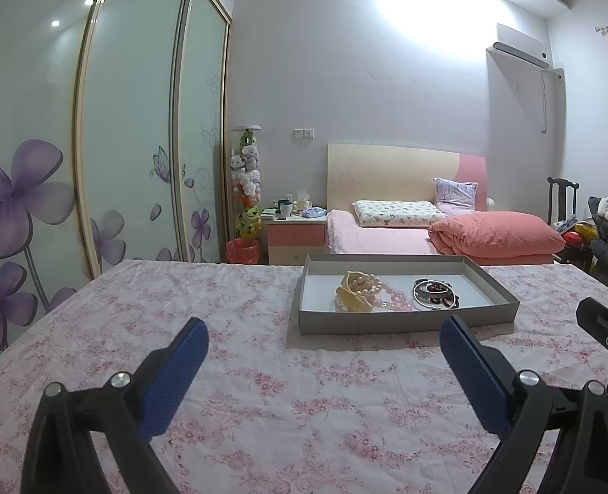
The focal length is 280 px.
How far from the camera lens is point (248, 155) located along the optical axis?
2059 mm

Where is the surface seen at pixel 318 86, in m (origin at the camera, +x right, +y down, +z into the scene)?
(0.099, -1.317, 2.058)

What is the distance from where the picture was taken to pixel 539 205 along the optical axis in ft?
7.25

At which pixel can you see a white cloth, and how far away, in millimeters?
(244, 384), 263 millimeters

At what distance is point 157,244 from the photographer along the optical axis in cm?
134.7

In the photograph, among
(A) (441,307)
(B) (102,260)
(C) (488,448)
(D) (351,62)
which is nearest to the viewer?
(C) (488,448)

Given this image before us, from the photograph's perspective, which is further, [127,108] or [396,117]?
[396,117]

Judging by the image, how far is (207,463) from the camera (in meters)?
0.17

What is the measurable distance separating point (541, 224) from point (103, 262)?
2083mm

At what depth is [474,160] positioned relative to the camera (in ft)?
6.87

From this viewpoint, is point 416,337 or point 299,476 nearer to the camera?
point 299,476

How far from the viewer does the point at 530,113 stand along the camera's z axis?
1942 millimetres

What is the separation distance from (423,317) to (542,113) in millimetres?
3217

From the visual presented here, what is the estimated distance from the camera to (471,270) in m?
0.47

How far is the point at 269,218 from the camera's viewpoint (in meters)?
2.06

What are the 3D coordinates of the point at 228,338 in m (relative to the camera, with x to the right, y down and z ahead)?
(-0.098, 0.116, 0.338)

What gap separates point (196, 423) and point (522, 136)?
316.6 centimetres

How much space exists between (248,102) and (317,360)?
2312 millimetres
